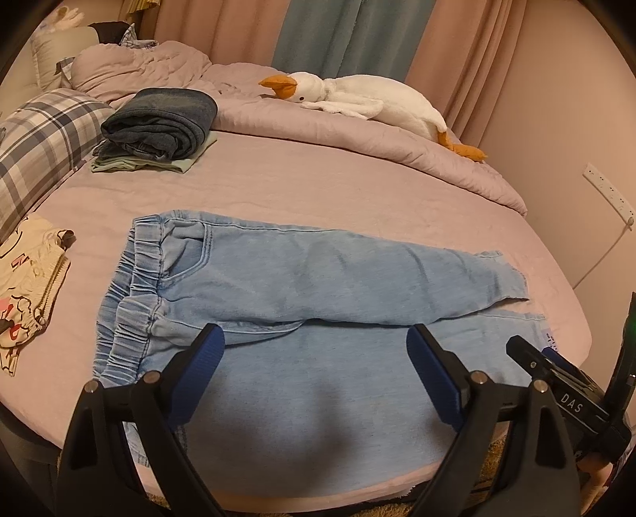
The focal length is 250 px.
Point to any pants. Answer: (318, 278)
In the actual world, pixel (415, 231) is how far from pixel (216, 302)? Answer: approx 34.6 centimeters
